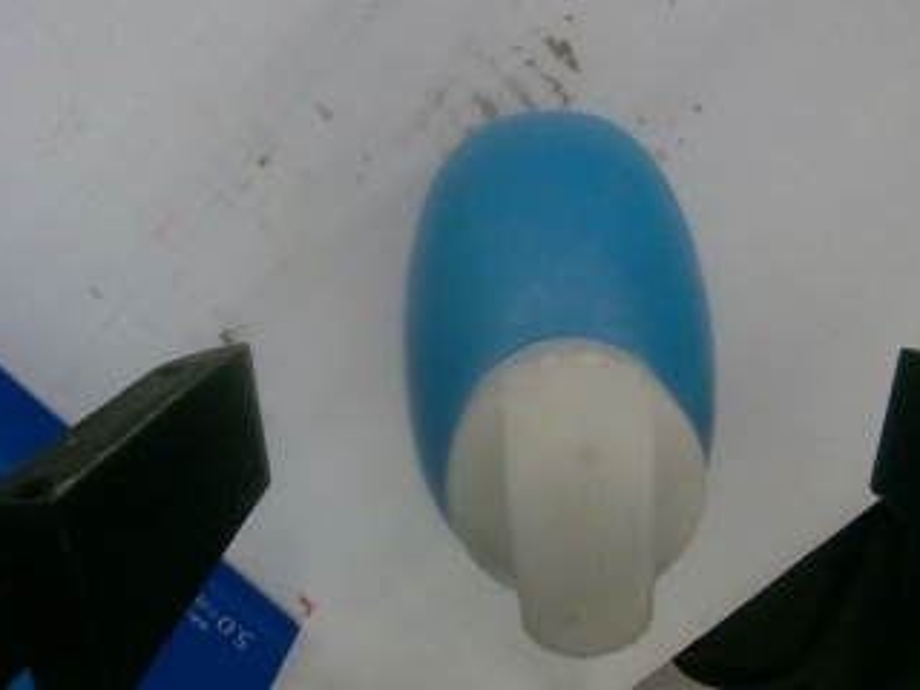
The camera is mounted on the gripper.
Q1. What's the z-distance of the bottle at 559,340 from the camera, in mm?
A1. 81 mm

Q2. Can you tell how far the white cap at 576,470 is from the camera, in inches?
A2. 2.8 in

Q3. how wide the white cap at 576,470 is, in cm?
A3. 3.1 cm

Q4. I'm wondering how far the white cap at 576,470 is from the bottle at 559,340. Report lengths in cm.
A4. 1.8 cm

